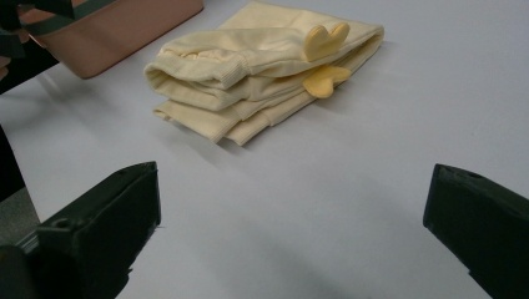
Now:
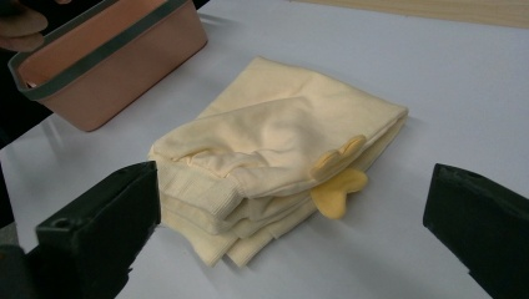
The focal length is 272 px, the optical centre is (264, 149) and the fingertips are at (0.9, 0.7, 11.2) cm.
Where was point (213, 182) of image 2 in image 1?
[219, 64]
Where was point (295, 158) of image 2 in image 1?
[290, 47]
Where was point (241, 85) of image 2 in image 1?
[239, 18]
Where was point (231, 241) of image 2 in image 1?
[232, 121]
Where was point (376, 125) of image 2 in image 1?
[357, 33]
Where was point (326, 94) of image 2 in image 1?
[314, 23]
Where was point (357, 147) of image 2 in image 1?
[342, 33]
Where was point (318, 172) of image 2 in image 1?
[310, 45]
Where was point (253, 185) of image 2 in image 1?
[255, 57]
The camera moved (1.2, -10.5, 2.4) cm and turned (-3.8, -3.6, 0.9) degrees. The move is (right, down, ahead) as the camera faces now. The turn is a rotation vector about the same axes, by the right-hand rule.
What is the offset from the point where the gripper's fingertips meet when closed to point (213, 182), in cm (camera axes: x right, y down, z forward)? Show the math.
In image 1: (219, 64)
Lens distortion: small
Corrected for the turn = (219, 64) rotated by (3.8, 3.6, -0.9) degrees = (234, 45)
Parallax in y = 45 − 182 = -137 px
Pixels from centre = 45 − 149 = -104 px
Depth = (focal length × move down − pixels from centre × move ahead) / parallax = (272 × (-10.5) − (-104) × 2.4) / (-137) = (-2856 − (-249.6)) / (-137) = -2606.4 / (-137) = 19.0 cm
Right of the camera = (x − centre x) × depth / focal length = (213 − 264) × 19.0 / 272 = -3.6 cm
Down from the camera = (y − centre y) × depth / focal length = (182 − 149) × 19.0 / 272 = 2.3 cm
From the fingertips = (right, down, depth) − fingertips = (-3.6, 2.3, 19.0) − (0.9, 0.7, 11.2) = (-4.5, 1.6, 7.8) cm
Between the fingers? no
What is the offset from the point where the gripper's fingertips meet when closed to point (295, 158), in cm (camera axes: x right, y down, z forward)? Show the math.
In image 1: (290, 47)
Lens distortion: small
Corrected for the turn = (290, 47) rotated by (3.8, 3.6, -0.9) degrees = (307, 24)
Parallax in y = 24 − 158 = -134 px
Pixels from centre = 24 − 149 = -125 px
Depth = (focal length × move down − pixels from centre × move ahead) / parallax = (272 × (-10.5) − (-125) × 2.4) / (-134) = (-2856 − (-300)) / (-134) = -2556 / (-134) = 19.1 cm
Right of the camera = (x − centre x) × depth / focal length = (295 − 264) × 19.1 / 272 = 2.2 cm
Down from the camera = (y − centre y) × depth / focal length = (158 − 149) × 19.1 / 272 = 0.6 cm
From the fingertips = (right, down, depth) − fingertips = (2.2, 0.6, 19.1) − (0.9, 0.7, 11.2) = (1.3, -0.1, 7.9) cm
Between the fingers? no
